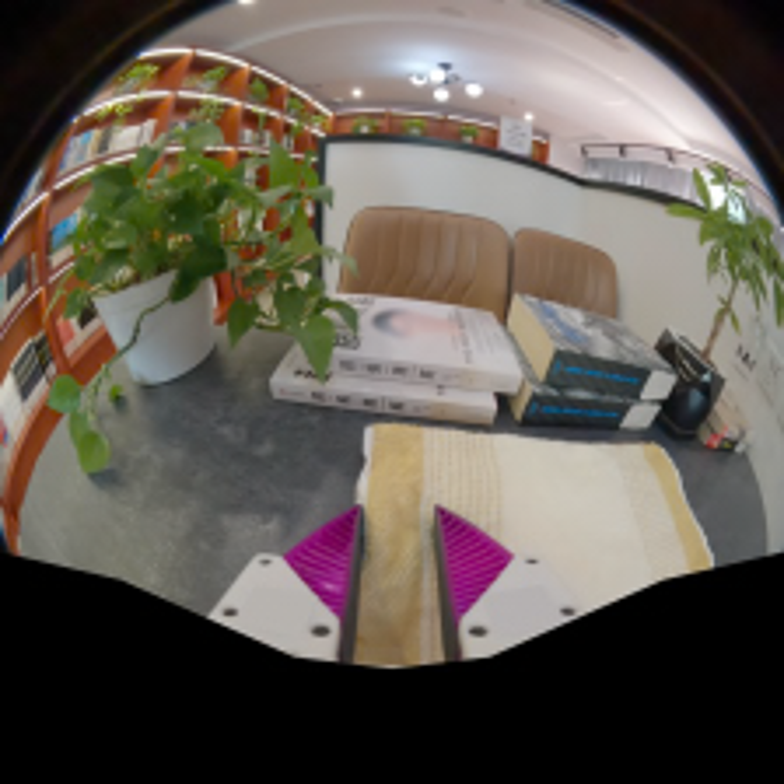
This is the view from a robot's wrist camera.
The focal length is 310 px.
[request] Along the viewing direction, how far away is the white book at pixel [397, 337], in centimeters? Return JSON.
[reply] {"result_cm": 30.2}
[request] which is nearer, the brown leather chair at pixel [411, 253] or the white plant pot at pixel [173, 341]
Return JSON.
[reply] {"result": "white plant pot"}
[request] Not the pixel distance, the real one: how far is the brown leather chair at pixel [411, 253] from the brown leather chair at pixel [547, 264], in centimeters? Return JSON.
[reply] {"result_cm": 40.9}
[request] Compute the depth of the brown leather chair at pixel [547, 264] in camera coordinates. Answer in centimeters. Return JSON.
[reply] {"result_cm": 75.4}
